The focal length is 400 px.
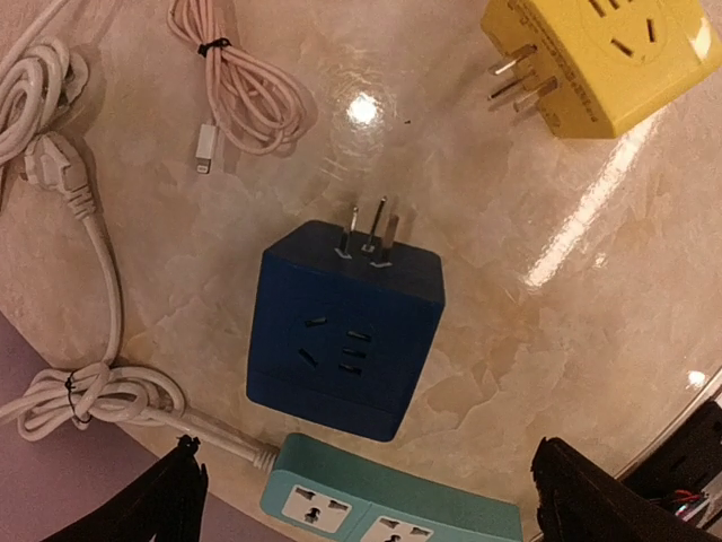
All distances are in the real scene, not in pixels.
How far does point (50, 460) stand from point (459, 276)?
1.062 ft

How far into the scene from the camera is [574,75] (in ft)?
0.311

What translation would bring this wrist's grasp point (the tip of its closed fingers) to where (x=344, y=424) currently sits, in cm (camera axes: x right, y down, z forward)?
(-0.8, 0.3, 4.0)

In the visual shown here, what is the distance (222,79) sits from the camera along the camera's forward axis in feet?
0.493

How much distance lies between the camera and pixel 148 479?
7.3 centimetres

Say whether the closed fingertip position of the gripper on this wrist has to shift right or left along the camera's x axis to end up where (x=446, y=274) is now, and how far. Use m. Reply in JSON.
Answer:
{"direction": "right", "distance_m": 0.036}

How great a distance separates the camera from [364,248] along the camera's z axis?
0.151 meters

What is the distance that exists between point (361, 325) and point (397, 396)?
0.028m

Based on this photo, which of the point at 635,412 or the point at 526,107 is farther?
the point at 635,412

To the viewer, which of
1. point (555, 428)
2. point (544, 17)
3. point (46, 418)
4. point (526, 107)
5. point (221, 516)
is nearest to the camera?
point (544, 17)

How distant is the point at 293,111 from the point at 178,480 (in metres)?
0.138

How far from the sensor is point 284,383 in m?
0.133

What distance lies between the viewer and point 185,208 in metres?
0.184

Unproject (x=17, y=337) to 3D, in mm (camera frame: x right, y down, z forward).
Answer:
(-322, 61, 271)

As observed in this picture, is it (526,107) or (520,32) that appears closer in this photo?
(520,32)

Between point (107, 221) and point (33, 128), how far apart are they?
2.76 inches

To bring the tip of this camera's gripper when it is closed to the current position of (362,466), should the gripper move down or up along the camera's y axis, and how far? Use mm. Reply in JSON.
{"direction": "down", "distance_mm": 60}

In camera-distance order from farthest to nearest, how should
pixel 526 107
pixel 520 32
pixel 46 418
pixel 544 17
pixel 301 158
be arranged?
pixel 46 418
pixel 301 158
pixel 526 107
pixel 520 32
pixel 544 17

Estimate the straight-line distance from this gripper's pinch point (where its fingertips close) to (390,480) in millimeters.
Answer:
131

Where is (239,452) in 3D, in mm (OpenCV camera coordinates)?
(-72, 106, 210)

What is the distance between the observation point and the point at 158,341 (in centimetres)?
21.2

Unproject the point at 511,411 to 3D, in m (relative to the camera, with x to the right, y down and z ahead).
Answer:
(0.078, 0.073, 0.191)

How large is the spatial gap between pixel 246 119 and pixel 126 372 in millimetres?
169

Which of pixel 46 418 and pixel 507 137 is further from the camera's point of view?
pixel 46 418

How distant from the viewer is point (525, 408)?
18.9 cm

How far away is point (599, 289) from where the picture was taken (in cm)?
16.4

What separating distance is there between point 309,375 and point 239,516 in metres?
0.225
